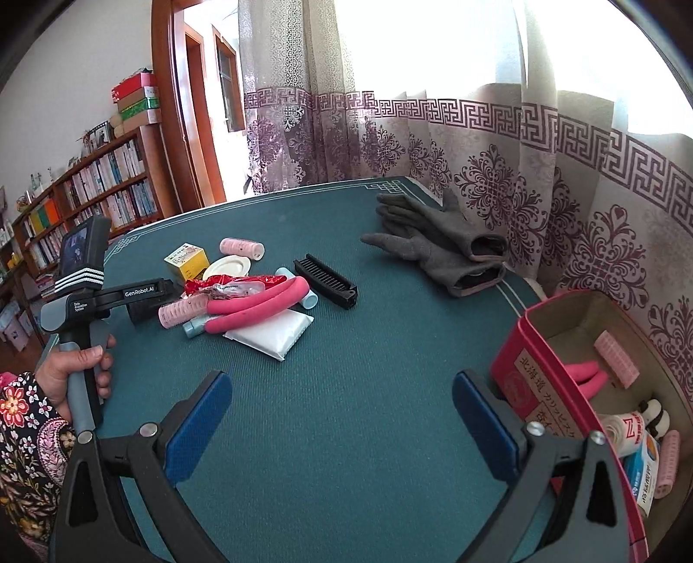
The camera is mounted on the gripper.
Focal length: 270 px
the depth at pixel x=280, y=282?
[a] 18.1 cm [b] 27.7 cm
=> b
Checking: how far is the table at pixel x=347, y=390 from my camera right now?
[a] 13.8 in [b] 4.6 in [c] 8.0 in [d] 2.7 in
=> c
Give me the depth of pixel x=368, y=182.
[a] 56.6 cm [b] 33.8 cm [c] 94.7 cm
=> a
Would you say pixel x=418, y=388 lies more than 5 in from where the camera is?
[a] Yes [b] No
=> a
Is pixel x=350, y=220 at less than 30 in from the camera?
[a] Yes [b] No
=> a
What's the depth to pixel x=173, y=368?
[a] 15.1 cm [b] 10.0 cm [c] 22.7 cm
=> c
